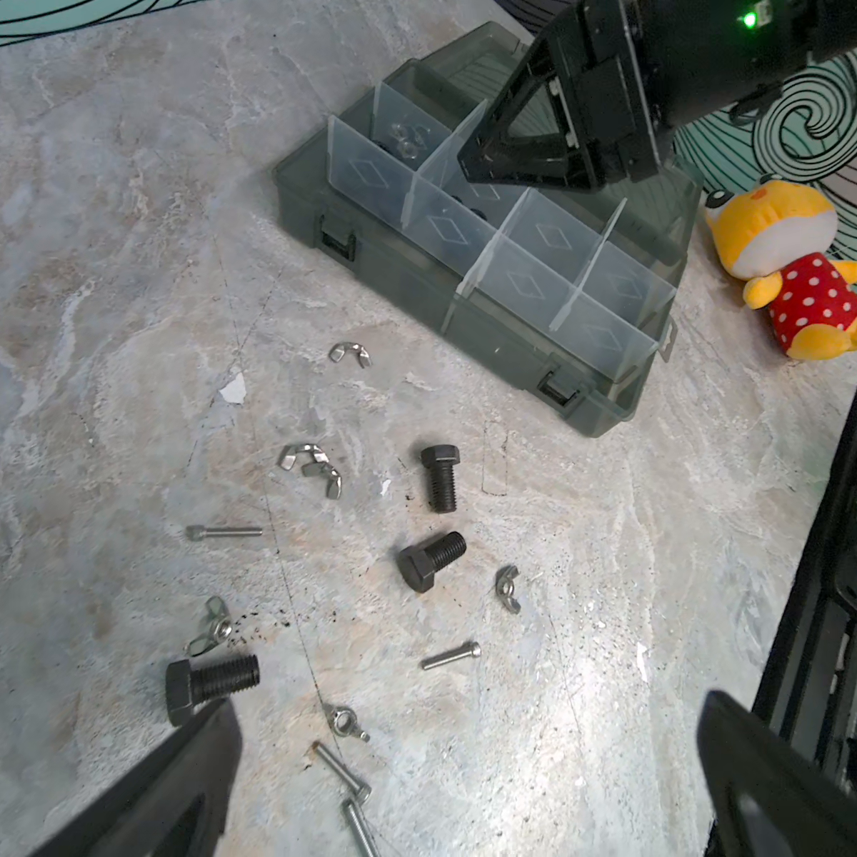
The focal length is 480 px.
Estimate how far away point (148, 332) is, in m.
0.307
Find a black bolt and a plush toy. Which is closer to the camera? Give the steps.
Black bolt: at (193, 685), depth ≈ 23.2 cm
Plush toy: at (774, 227), depth ≈ 46.7 cm
Depths: 23.2 < 46.7
Closer: black bolt
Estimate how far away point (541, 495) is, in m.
0.350
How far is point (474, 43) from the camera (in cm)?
51.4
